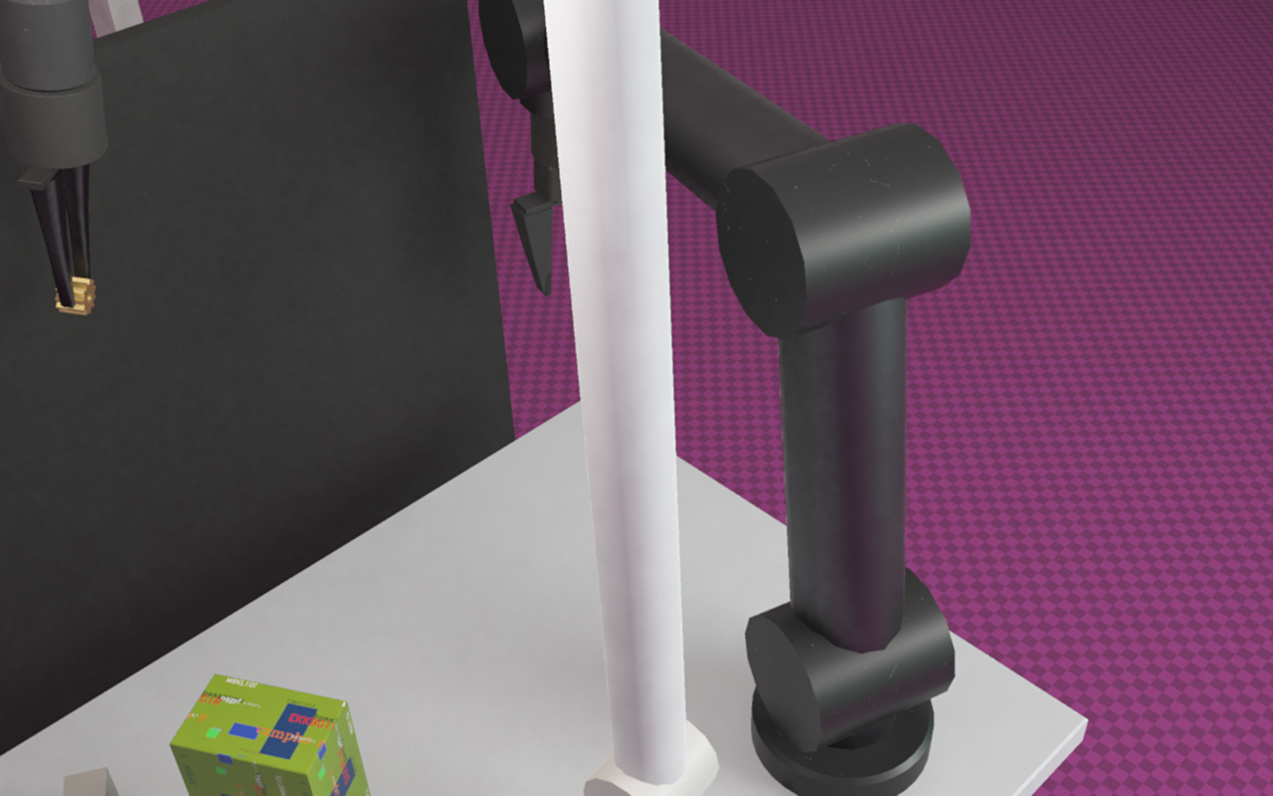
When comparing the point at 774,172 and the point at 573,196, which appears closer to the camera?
the point at 573,196

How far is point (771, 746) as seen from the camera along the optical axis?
101.8 centimetres

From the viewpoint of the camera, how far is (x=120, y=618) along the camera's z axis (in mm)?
1285

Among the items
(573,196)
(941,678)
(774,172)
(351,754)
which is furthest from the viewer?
(941,678)

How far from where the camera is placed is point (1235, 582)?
2280 millimetres

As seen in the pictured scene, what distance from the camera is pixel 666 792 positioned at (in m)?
0.854

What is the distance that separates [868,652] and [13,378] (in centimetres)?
70.6

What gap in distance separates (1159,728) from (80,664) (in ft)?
5.059

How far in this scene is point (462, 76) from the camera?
1.290m

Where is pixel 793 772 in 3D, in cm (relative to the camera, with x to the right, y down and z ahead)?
(11.6, 27.6, 100.6)

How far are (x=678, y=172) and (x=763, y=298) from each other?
15.1 cm

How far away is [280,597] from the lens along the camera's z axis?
119.6 cm

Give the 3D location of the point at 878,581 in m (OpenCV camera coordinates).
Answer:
(0.164, 0.124, 0.925)

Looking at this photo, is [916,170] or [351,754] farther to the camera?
[351,754]

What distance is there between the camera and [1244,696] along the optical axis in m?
2.097

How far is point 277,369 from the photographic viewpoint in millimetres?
1288

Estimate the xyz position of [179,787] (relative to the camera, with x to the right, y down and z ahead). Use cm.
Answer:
(-35.0, 29.8, 104.4)

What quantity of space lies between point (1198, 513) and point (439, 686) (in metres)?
1.737

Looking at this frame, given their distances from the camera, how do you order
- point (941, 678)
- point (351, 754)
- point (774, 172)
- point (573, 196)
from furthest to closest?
1. point (941, 678)
2. point (351, 754)
3. point (774, 172)
4. point (573, 196)

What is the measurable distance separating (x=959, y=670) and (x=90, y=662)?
796 millimetres

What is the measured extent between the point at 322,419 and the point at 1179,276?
88.14 inches

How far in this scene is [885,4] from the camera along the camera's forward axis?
13.726 feet
